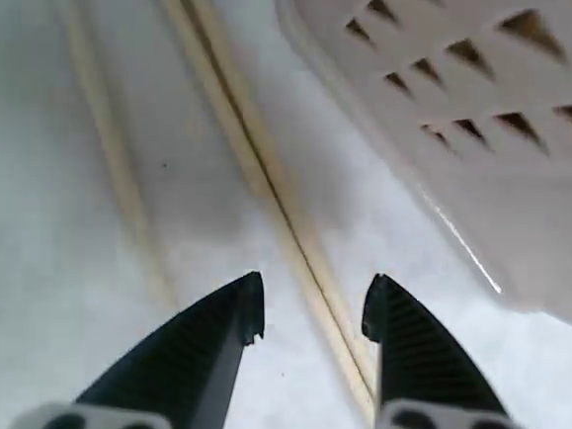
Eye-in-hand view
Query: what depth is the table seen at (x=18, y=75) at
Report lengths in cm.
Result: approximately 13.5 centimeters
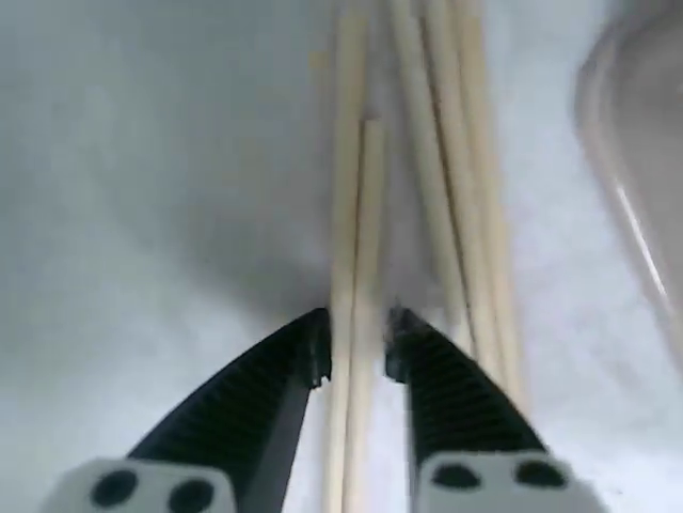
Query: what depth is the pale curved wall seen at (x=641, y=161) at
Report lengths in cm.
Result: approximately 12.5 centimeters
